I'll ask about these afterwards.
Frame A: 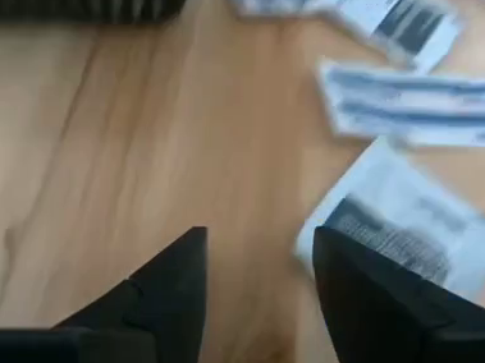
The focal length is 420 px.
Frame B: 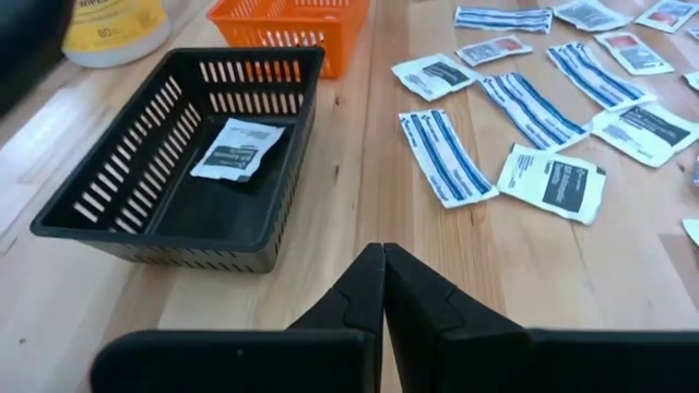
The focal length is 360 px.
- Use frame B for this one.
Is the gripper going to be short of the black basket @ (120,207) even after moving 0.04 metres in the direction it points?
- yep
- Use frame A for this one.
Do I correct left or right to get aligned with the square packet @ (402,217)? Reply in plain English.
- Right, no doubt.
